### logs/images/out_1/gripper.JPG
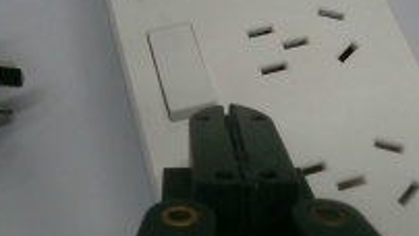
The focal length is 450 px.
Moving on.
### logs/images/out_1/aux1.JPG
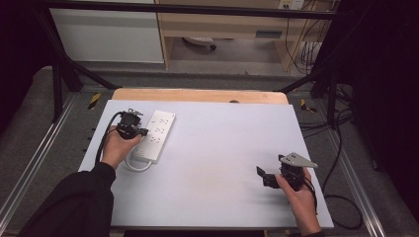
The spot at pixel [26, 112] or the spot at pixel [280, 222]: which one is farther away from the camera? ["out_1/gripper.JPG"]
spot at pixel [26, 112]
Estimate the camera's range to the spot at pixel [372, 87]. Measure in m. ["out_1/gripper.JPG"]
0.134
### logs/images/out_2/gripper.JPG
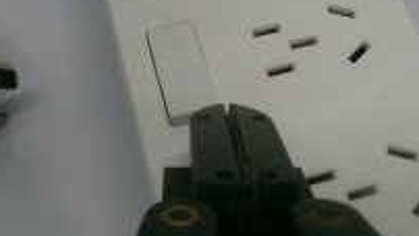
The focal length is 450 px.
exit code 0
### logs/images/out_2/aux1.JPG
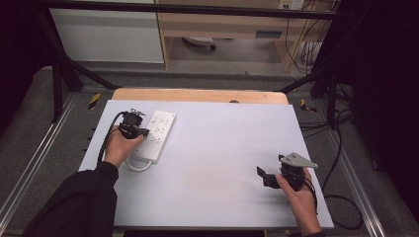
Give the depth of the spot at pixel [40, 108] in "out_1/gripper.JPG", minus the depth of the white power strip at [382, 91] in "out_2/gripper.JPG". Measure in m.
0.024
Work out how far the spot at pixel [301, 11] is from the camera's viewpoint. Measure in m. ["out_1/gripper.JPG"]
0.141
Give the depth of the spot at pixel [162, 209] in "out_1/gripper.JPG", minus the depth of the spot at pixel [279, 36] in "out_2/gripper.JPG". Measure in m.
-0.057
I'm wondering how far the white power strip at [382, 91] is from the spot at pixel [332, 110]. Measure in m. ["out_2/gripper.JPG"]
0.015
